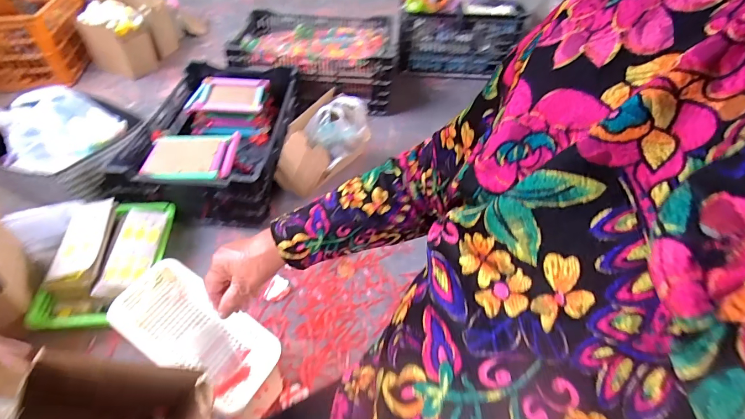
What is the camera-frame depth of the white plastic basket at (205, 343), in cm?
62.5
